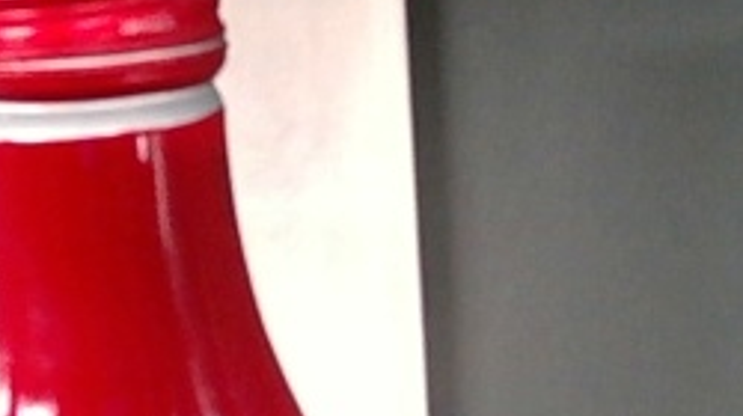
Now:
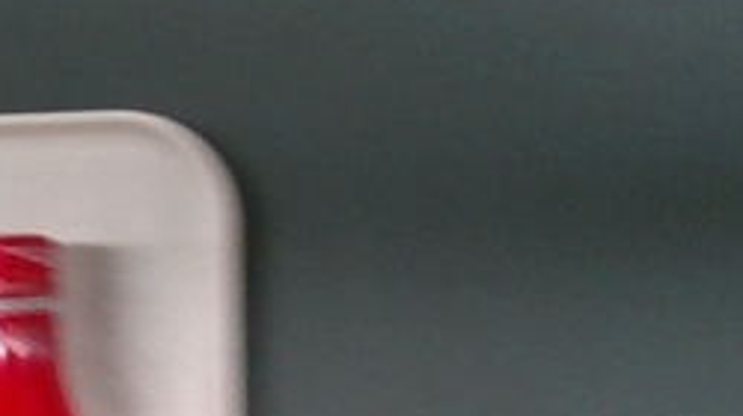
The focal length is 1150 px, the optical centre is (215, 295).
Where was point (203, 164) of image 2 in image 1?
out of view
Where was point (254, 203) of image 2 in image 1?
out of view
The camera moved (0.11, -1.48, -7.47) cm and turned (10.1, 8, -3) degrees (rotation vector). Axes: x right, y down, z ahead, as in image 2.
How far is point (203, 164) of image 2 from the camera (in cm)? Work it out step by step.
Match in image 1: out of view, so can't triangulate
Estimated depth ≈ 35.7 cm
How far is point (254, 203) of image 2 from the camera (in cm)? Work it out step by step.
Match in image 1: out of view, so can't triangulate
Estimated depth ≈ 36.1 cm
